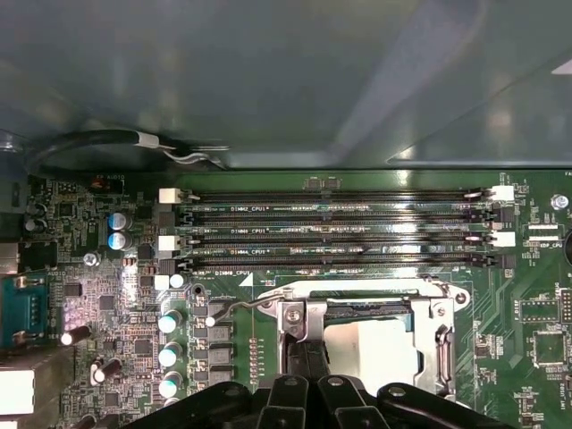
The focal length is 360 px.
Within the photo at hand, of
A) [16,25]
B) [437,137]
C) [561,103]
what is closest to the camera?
[16,25]

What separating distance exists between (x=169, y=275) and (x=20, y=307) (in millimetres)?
67

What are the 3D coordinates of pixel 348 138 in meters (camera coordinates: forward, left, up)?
(0.130, -0.023, 0.030)

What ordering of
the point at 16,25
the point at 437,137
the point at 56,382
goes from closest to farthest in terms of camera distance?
the point at 16,25
the point at 437,137
the point at 56,382

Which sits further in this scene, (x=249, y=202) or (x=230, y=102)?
(x=249, y=202)

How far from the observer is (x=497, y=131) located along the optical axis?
0.118m

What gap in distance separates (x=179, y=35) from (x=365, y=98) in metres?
0.049

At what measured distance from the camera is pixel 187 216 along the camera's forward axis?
15.8 cm

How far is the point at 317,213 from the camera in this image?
0.171 metres

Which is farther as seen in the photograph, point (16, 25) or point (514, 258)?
point (514, 258)

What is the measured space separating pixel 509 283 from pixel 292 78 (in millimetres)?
159

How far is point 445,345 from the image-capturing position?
0.546 ft

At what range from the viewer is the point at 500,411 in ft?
0.566

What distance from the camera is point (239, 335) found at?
0.169 m

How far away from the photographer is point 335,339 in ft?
0.547

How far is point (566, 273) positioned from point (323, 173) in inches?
5.23

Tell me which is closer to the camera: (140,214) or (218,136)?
(218,136)

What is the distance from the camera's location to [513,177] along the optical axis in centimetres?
17.7

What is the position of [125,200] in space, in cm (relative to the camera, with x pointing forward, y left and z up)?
(17.0, 7.7, 0.9)

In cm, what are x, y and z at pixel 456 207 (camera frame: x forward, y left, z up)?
(17.1, -8.3, 0.6)

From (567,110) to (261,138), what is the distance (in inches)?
3.72

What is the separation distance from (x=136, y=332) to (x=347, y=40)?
15.8cm

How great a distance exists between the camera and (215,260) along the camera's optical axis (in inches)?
6.64
